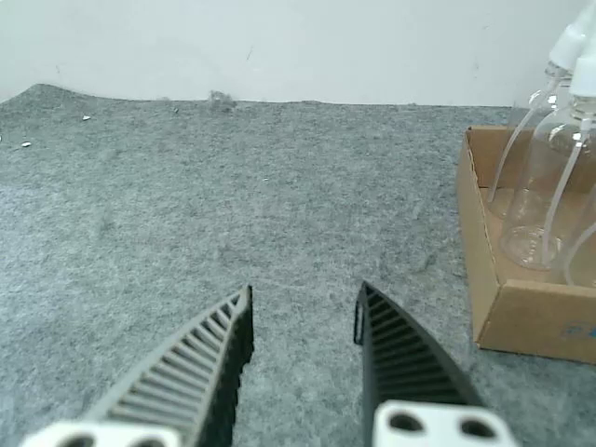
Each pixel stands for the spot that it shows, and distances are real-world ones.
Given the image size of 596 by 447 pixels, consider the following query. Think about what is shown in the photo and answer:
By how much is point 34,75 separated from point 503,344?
701mm

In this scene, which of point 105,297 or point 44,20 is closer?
point 105,297

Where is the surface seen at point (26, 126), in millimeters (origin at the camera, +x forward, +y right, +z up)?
(546, -350, 131)

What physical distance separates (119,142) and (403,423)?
508 millimetres

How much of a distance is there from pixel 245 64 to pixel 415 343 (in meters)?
0.532

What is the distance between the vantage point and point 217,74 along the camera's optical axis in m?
0.582

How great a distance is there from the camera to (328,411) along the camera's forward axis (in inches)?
9.62

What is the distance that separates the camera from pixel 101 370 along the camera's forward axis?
0.273 meters

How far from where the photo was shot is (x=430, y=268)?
33.1 cm

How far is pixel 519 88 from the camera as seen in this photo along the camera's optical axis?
0.526 metres

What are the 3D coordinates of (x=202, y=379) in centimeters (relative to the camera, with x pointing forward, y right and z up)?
(9.0, -2.0, -3.2)

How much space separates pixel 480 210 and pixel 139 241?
0.279 meters

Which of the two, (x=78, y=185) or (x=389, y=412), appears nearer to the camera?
(x=389, y=412)

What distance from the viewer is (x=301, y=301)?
0.309 meters

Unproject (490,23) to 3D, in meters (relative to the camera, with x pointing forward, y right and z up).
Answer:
(0.481, 0.221, 0.232)

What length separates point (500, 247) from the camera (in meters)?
0.341

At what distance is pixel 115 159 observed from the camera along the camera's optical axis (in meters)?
0.479

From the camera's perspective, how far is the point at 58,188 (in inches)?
17.36

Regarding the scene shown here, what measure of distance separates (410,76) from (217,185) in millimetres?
292

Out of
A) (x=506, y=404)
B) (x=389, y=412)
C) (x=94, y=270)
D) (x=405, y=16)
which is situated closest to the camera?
(x=389, y=412)

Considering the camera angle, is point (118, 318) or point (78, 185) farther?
point (78, 185)

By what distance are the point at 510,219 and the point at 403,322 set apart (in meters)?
0.265

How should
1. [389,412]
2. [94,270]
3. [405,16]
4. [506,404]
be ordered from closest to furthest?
[389,412], [506,404], [94,270], [405,16]
